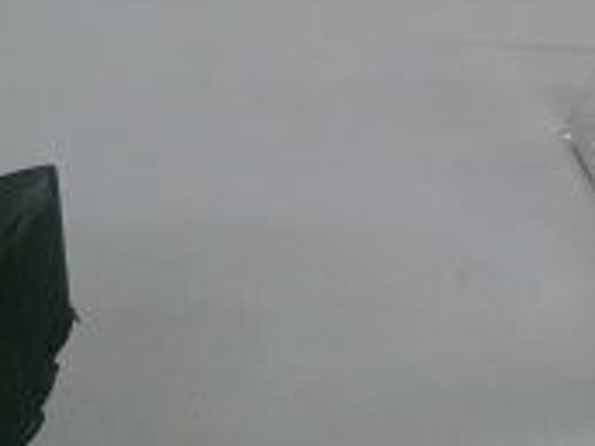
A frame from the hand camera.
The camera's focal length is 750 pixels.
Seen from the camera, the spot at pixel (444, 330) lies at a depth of 0.19 metres.
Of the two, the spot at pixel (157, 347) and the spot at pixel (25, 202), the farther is the spot at pixel (157, 347).
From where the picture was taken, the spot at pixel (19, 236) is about 0.08 metres away.
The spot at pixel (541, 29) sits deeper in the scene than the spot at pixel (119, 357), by 0.12 metres.
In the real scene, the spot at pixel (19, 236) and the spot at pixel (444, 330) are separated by 0.13 metres, point to point.
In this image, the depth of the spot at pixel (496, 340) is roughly 0.19 metres.
